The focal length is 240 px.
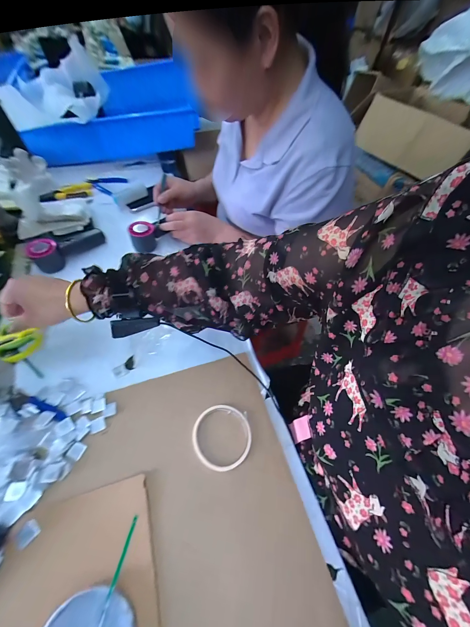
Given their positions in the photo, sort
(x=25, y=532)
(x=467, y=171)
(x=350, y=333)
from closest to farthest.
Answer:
(x=467, y=171) < (x=350, y=333) < (x=25, y=532)

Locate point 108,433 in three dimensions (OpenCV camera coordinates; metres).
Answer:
(-0.194, 0.185, 0.375)

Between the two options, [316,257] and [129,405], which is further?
[129,405]

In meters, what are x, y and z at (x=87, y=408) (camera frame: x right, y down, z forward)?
(-0.236, 0.151, 0.389)

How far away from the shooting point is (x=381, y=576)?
0.188 meters

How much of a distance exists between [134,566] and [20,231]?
0.693 meters

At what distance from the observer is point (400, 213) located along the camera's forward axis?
7.32 inches

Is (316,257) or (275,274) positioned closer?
(316,257)

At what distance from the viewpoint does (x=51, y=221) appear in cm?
58.5

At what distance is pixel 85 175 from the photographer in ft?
2.705

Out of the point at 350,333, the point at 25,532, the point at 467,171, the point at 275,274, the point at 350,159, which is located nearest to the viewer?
the point at 467,171

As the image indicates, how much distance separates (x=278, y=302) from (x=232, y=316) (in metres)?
0.074

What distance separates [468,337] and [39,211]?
76.9 centimetres

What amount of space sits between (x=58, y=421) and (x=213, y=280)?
0.319m

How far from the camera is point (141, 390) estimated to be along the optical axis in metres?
0.414

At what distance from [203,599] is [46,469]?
10.54 inches

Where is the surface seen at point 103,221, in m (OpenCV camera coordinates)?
(-0.340, -0.239, 0.631)

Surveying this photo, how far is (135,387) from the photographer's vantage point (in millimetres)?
414

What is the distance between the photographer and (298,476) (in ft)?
1.184

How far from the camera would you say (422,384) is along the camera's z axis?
0.542ft

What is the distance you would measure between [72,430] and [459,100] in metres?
1.959

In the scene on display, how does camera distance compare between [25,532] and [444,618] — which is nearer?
[444,618]

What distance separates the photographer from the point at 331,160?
15.38 inches
